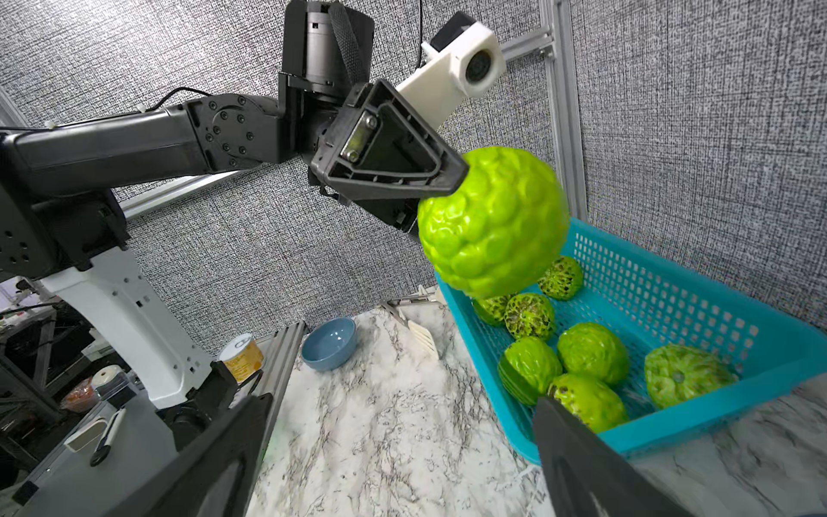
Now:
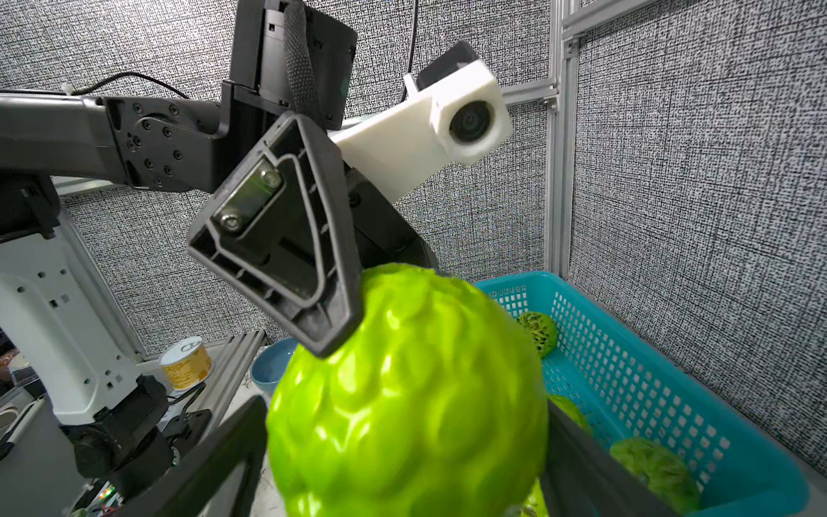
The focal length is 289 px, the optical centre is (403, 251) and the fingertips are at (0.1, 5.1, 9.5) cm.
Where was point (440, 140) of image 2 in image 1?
[459, 83]
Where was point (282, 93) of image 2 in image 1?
[327, 75]
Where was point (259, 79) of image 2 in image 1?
[305, 68]
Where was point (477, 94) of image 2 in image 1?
[481, 45]
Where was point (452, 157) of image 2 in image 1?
[468, 94]
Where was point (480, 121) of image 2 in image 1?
[484, 65]
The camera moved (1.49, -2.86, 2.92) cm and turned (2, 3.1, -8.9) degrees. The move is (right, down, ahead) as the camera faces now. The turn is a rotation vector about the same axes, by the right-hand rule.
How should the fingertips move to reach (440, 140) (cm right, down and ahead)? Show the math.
Match in image 1: (459, 83)
Lens distortion: small, but non-square pixels can throw off triangulation
Depth: about 12.9 cm
Right of the camera: about 1.7 cm
Down from the camera: about -4.6 cm
From the fingertips = (right, down, depth) - fingertips = (1.7, -4.6, 12.9) - (0.1, 5.1, 9.5) = (1.6, -9.7, 3.4) cm
If I closed now, would that point be between the fingertips? no
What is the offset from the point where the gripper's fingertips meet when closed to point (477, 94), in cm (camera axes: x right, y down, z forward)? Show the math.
Match in image 1: (481, 45)
Lens distortion: small, but non-square pixels can throw off triangulation
Depth: about 11.5 cm
Right of the camera: about 3.0 cm
Down from the camera: about -5.8 cm
From the fingertips = (right, down, depth) - fingertips = (3.0, -5.8, 11.5) - (0.1, 5.1, 9.5) = (2.9, -10.9, 2.0) cm
If I closed now, would that point be between the fingertips? no
